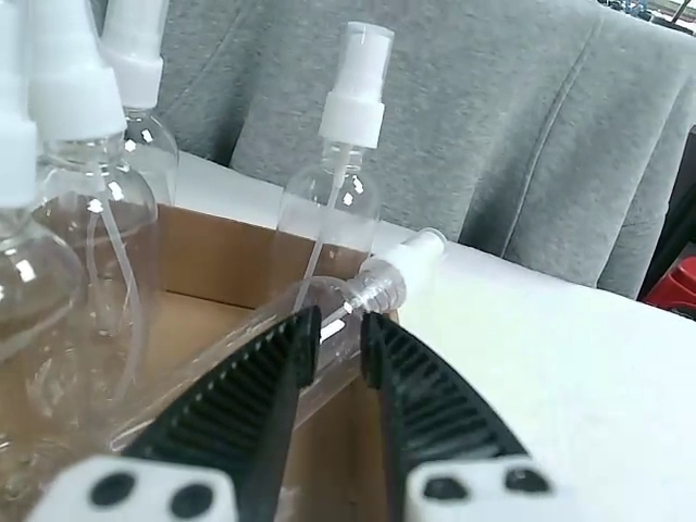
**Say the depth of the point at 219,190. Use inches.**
14.9 inches

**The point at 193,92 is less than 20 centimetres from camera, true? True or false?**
false

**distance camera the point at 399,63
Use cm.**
32.9 centimetres

